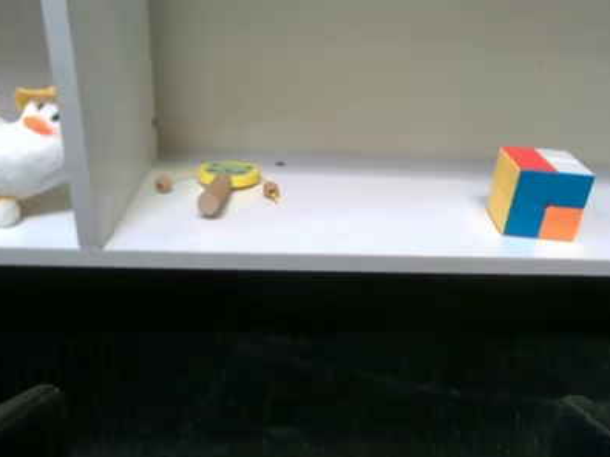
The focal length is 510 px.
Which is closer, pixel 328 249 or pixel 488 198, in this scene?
pixel 328 249

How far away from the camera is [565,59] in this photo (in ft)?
1.539

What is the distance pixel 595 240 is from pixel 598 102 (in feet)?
0.677

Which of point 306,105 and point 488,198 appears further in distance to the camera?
point 306,105

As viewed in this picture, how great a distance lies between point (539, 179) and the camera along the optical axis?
0.314 metres

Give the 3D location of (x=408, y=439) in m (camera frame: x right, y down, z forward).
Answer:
(0.062, 0.126, 0.297)

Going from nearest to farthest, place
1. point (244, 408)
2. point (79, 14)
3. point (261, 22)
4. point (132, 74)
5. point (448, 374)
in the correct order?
point (79, 14), point (244, 408), point (448, 374), point (132, 74), point (261, 22)

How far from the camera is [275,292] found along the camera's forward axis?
0.432m

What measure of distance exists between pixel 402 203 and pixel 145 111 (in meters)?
0.221

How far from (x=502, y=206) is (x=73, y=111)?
273 mm

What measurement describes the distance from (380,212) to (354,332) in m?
0.095

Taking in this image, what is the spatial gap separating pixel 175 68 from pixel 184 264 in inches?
9.11

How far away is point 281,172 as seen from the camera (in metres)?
0.441

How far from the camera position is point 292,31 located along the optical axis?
1.476 ft

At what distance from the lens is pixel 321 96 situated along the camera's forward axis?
1.563 feet

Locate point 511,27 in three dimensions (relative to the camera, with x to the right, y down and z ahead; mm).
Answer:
(186, -181, 455)

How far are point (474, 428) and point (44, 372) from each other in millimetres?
281

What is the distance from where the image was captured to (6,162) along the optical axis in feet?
1.009

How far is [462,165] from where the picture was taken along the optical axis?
485mm

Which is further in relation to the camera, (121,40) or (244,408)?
(121,40)

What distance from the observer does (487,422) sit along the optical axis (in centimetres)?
31.1

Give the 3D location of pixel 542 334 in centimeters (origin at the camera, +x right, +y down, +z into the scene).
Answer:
(18.9, 8.4, 39.7)

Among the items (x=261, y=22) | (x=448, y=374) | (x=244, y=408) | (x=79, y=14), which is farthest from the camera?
(x=261, y=22)
